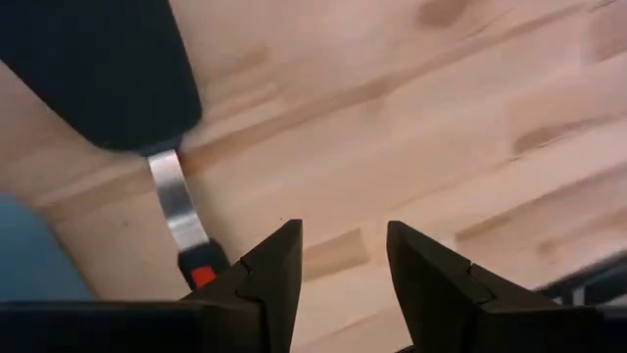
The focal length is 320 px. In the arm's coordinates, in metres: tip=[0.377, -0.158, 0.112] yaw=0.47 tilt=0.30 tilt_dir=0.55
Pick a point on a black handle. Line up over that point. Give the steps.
Black handle: at (203, 261)
Spot straight below the gripper: (284, 159)
Error right in the image ≈ -0.055 m
Error up in the image ≈ -0.051 m
Image right, in the arm's axes = (cos(yaw), sin(yaw)) = (cos(0.47), sin(0.47)) = (0.892, 0.453)
Image up, in the arm's axes = (-sin(yaw), cos(yaw)) = (-0.453, 0.892)
Move = error right × image right + error up × image up = -0.055 × (0.892, 0.453) + (-0.051) × (-0.453, 0.892) = (-0.026, -0.070) m
Goal = tip + move = (0.377, -0.158) + (-0.026, -0.070) = (0.351, -0.228) m
Length of the move = √((-0.026)² + (-0.070)²) = 0.075 m
Already lined up (within 0.02 m)? 0.075 ≥ 0.02, so no
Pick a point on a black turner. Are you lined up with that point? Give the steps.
Black turner: at (94, 52)
Spot straight below the gripper: (284, 159)
Error right in the image ≈ -0.089 m
Error up in the image ≈ 0.062 m
Image right, in the arm's axes = (cos(yaw), sin(yaw)) = (cos(0.47), sin(0.47)) = (0.892, 0.453)
Image up, in the arm's axes = (-sin(yaw), cos(yaw)) = (-0.453, 0.892)
Move = error right × image right + error up × image up = -0.089 × (0.892, 0.453) + 0.062 × (-0.453, 0.892) = (-0.107, 0.015) m
Goal = tip + move = (0.377, -0.158) + (-0.107, 0.015) = (0.270, -0.143) m
Length of the move = √((-0.107)² + 0.015²) = 0.108 m
Lined up (within 0.02 m)? 0.108 ≥ 0.02, so no
